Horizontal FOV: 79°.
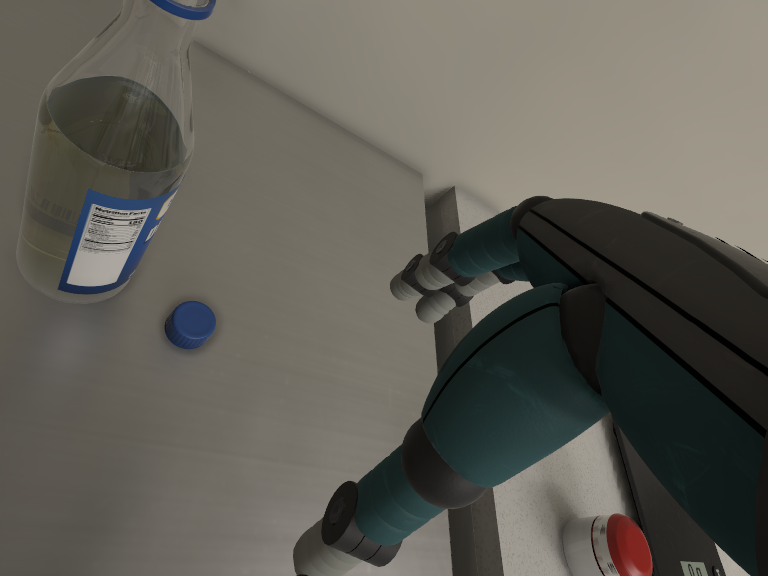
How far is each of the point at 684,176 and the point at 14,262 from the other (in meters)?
0.755

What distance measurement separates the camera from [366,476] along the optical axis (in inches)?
4.09

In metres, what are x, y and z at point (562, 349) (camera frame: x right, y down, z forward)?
(0.028, 0.010, 0.073)

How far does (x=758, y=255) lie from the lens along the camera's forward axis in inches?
31.76

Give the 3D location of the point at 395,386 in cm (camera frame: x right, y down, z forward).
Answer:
(1.1, 9.2, 43.9)

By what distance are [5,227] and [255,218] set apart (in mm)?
181

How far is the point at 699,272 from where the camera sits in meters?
0.064

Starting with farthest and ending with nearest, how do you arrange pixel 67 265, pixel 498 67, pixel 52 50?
1. pixel 498 67
2. pixel 52 50
3. pixel 67 265

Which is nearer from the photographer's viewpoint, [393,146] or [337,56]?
[337,56]

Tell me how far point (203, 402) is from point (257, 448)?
0.050 m

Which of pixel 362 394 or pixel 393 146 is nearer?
pixel 362 394

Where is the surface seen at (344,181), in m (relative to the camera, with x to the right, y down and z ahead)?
(-0.045, -0.121, 0.531)

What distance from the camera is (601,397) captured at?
0.074 m

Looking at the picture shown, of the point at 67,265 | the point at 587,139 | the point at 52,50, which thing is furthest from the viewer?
the point at 587,139

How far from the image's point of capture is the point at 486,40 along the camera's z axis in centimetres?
48.9

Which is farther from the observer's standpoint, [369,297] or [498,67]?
[498,67]

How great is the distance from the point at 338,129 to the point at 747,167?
55.7 centimetres

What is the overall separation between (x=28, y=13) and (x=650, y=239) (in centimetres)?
49.8

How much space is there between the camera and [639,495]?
55.8 centimetres

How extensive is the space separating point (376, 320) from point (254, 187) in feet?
0.568

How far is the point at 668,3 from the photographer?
0.460m

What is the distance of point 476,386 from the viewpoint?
8.0cm

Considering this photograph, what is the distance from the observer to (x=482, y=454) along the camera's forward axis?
0.081 meters
